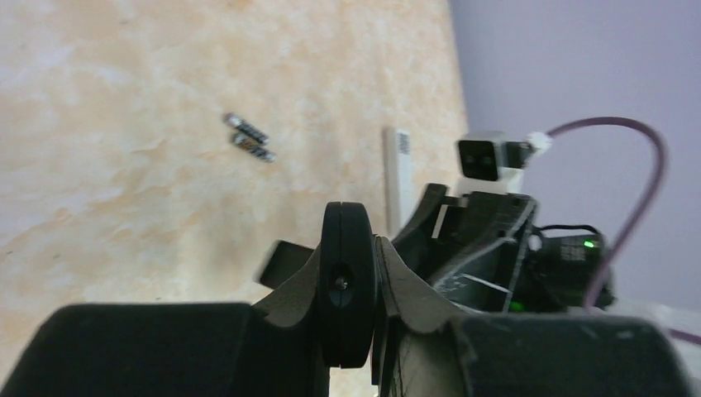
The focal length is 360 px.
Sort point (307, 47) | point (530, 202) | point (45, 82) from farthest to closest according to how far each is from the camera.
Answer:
1. point (307, 47)
2. point (530, 202)
3. point (45, 82)

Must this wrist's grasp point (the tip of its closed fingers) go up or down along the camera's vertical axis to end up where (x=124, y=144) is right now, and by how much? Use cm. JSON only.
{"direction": "up", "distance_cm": 5.7}

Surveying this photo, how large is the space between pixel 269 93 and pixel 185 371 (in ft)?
1.132

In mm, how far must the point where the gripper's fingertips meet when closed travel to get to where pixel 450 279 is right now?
121

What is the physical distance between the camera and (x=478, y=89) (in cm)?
79.1

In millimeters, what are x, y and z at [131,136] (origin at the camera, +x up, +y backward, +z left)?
(44, -247, 157)

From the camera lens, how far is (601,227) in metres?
0.686

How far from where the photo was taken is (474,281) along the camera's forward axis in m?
0.264

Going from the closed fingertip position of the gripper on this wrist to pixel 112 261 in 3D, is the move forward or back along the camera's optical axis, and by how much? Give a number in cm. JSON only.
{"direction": "forward", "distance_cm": 8.2}

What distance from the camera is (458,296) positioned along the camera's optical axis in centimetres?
25.4

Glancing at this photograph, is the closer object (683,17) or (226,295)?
(226,295)

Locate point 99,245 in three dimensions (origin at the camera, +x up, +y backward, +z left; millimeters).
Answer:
(-30, -227, 165)

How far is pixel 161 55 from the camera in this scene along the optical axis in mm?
269

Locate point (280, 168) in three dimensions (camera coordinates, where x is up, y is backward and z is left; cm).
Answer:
(3.0, -35.0, 7.4)

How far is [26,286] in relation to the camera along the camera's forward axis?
0.650 ft

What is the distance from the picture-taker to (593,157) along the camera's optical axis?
67.6cm

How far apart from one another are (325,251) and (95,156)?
21.8cm

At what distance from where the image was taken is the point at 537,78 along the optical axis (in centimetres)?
71.6

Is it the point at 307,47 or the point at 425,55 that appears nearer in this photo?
the point at 307,47

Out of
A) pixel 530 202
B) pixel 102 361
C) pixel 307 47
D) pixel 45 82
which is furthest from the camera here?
pixel 307 47

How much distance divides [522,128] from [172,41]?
0.682 m

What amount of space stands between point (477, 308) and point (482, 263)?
0.116 feet

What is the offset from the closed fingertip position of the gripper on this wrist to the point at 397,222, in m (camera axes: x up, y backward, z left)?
(-0.013, -0.332, -0.055)

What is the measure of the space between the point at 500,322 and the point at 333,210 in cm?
6.4

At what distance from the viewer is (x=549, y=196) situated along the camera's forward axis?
0.734 m

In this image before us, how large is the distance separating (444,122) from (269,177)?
0.426m

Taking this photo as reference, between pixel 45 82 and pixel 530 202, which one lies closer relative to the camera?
pixel 45 82
